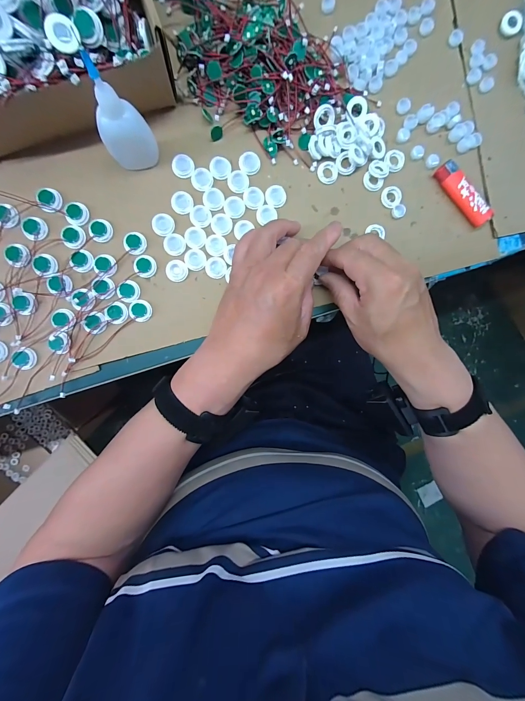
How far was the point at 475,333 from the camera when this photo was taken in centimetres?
111.3

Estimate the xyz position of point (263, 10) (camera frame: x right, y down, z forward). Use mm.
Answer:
(1, -339, 276)

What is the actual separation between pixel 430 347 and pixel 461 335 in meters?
1.06

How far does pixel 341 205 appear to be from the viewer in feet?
1.03

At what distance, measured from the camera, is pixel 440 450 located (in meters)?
0.32

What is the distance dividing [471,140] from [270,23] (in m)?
0.25

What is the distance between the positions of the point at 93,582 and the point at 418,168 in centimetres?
53.3

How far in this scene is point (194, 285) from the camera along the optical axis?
30.5cm

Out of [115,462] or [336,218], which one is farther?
[336,218]

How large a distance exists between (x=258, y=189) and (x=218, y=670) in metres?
0.40

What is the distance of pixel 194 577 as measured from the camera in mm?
218

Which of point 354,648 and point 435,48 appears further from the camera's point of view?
point 435,48

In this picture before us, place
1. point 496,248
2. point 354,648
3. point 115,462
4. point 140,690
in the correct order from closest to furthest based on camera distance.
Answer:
point 140,690 → point 354,648 → point 115,462 → point 496,248

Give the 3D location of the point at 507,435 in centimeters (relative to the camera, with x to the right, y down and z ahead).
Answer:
(25.3, 8.7, 28.5)

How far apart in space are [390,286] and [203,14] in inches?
13.17

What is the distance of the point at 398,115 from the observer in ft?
1.02

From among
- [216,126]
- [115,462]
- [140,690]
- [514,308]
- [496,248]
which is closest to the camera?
[140,690]

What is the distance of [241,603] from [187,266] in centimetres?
30.1

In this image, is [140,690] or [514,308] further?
[514,308]

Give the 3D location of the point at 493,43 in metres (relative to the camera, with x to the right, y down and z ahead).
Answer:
(0.262, -0.348, 0.314)

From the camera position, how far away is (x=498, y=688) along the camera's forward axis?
0.579 ft

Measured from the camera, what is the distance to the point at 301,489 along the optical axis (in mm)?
294

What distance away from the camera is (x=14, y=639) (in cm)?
20.6
